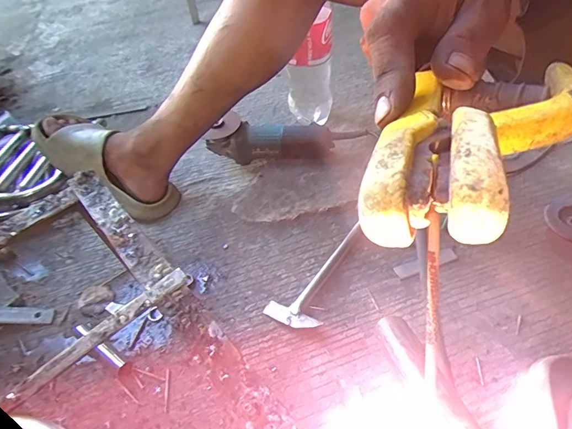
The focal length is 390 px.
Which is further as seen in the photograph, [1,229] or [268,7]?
[268,7]

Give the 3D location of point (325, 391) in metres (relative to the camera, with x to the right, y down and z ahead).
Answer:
(0.050, 0.219, 0.480)

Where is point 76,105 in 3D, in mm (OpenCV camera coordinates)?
(-538, -283, 1022)

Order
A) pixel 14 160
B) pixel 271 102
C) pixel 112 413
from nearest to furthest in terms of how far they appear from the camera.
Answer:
pixel 112 413 < pixel 14 160 < pixel 271 102

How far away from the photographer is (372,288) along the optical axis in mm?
570

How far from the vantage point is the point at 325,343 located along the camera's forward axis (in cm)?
52.3

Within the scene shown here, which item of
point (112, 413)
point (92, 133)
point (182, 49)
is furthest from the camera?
point (182, 49)

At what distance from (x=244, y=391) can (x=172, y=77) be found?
1.03 m

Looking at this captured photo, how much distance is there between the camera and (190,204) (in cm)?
72.9

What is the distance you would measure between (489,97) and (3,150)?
3.019ft

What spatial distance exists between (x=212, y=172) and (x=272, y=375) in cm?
42.8

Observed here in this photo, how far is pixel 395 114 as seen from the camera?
16.6 centimetres

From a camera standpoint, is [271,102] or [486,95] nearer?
[486,95]

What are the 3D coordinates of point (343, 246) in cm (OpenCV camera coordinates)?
(9.1, 5.1, 60.8)

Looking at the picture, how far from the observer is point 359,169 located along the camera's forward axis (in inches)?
29.25

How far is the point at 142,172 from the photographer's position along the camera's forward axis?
67.2cm

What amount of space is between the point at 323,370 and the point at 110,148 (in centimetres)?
50.5

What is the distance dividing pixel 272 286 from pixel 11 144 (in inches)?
25.28

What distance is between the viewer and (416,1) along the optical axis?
0.616ft

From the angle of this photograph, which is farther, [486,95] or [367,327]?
[367,327]

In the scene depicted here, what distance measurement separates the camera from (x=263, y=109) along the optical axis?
3.036ft

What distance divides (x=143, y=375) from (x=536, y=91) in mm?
526

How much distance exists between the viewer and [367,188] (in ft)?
0.41
